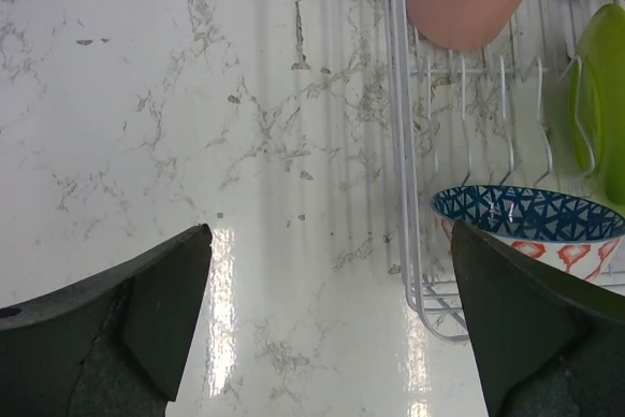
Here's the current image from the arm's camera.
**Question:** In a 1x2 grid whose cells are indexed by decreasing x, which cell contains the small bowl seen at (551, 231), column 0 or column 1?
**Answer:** Column 0.

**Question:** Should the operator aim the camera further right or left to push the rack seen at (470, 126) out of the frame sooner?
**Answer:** Left.

